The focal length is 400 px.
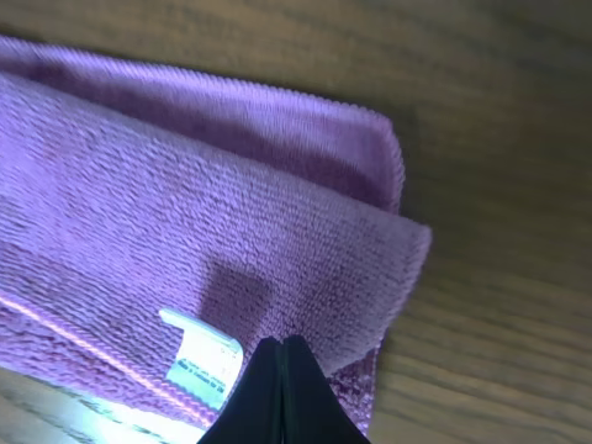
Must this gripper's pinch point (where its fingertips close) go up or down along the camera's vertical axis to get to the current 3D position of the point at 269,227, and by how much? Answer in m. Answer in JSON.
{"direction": "up", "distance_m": 0.033}

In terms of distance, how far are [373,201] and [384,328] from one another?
41 millimetres

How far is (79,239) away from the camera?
0.13 metres

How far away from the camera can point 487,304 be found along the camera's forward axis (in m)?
0.14

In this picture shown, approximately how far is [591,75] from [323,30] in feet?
0.30

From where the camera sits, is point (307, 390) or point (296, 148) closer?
point (307, 390)

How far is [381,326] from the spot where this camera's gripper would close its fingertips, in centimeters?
3.9

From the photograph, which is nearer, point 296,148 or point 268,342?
point 268,342

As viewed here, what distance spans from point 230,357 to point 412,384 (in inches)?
2.66

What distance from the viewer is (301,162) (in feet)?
0.46

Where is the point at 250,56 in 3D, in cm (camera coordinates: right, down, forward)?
(-1.6, -6.0, 14.4)

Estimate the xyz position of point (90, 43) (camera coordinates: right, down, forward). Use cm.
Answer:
(-7.8, -6.8, 14.7)

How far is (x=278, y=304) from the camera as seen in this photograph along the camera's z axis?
120 millimetres

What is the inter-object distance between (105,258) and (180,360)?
0.134ft

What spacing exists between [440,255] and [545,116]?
5.9cm

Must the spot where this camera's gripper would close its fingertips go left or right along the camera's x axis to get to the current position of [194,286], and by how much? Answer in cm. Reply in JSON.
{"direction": "left", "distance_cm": 2.7}

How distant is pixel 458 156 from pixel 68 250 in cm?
13.6

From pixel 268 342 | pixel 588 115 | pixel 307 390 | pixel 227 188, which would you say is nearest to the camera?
pixel 307 390

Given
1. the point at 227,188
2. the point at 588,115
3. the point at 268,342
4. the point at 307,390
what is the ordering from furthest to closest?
the point at 588,115 > the point at 227,188 > the point at 268,342 > the point at 307,390

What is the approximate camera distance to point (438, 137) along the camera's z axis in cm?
14.1

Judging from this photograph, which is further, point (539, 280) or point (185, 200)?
point (539, 280)

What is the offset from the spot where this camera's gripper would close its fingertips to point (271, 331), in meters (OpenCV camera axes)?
(-0.002, -0.001, 0.026)

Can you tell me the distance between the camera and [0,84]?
12.3cm

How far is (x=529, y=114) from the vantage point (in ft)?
0.46

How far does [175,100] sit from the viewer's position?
0.14m

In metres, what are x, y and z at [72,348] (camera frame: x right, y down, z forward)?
(-0.076, 0.043, 0.131)

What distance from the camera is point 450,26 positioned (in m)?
0.14
